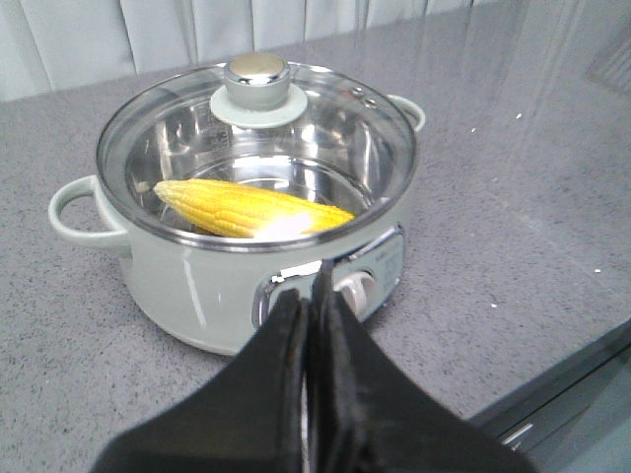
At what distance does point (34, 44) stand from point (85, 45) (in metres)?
0.062

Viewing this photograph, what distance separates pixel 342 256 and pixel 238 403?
241 millimetres

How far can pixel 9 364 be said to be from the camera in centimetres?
37.9

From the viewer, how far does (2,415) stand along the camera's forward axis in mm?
348

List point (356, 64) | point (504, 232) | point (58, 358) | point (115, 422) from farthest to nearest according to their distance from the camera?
point (356, 64) > point (504, 232) > point (58, 358) > point (115, 422)

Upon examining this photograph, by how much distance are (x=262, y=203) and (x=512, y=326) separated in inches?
9.26

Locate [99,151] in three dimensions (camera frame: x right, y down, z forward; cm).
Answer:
(-15.9, -4.6, 35.6)

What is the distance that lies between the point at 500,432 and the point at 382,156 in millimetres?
244

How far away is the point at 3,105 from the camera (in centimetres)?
66.5

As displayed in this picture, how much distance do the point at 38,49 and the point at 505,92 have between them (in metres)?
0.657

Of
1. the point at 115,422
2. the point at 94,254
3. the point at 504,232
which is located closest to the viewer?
the point at 115,422

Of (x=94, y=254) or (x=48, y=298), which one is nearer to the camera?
(x=48, y=298)

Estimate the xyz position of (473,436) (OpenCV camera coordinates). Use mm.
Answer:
(20, 28, 61)

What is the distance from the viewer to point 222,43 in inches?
30.54

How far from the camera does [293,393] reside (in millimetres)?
83

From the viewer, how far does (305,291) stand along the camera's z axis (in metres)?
0.306

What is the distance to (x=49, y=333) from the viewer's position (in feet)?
1.312

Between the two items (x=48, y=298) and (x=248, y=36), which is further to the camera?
(x=248, y=36)

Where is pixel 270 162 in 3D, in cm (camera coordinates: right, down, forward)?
(-4.6, -5.3, 48.4)

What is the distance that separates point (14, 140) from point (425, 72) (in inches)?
23.16

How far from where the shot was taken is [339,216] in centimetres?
36.5

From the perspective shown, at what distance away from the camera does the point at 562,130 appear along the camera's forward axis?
2.129 ft
